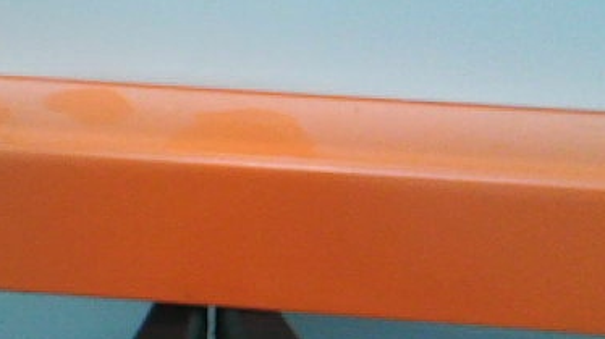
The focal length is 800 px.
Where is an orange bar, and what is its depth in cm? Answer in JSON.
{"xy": [418, 210], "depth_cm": 9.6}
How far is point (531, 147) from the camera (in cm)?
9.9
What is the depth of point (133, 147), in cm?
9.7
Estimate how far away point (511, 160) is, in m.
0.097
